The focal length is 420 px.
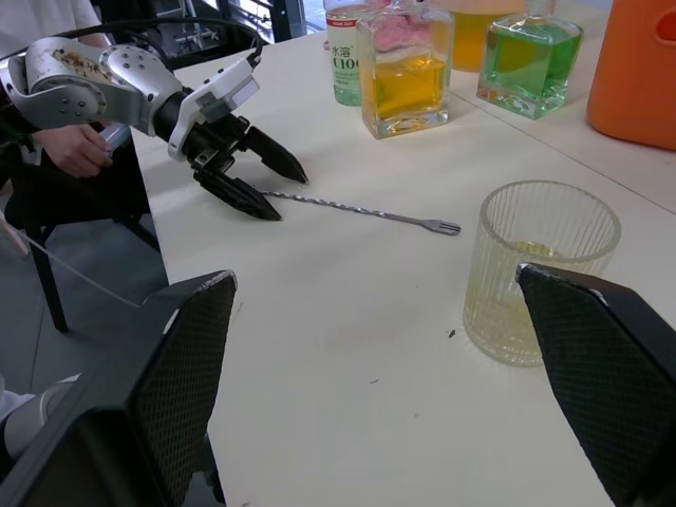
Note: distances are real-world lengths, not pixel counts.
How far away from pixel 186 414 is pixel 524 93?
50.5 cm

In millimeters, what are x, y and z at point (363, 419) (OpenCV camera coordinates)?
(15, 96, 237)

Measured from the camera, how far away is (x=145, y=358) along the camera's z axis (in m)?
0.062

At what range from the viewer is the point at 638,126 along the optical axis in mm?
401

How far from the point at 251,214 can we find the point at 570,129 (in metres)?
0.355

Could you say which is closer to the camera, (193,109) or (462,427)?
(462,427)

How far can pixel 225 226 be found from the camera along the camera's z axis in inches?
14.64

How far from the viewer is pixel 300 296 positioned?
30.7 centimetres

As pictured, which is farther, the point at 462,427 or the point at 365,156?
the point at 365,156

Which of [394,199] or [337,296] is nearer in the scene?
[337,296]

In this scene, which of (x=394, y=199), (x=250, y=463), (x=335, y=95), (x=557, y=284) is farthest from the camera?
(x=335, y=95)

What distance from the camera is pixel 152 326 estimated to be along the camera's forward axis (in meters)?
0.068

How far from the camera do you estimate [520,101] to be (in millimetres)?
474

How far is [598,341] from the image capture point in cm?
7.2

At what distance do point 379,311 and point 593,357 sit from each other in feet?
0.723

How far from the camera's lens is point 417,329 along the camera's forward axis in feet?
0.917

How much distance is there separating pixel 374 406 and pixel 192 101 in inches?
10.42

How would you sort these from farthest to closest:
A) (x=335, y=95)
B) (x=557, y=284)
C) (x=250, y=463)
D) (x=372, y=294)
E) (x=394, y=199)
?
(x=335, y=95) → (x=394, y=199) → (x=372, y=294) → (x=250, y=463) → (x=557, y=284)

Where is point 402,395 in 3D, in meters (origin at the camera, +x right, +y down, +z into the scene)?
(0.039, 0.085, 0.246)

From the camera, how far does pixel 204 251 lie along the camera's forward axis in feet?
1.144

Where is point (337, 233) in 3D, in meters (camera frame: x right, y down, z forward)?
(0.000, -0.015, 0.354)

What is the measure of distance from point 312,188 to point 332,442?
0.244m

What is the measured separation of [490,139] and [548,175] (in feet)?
0.268
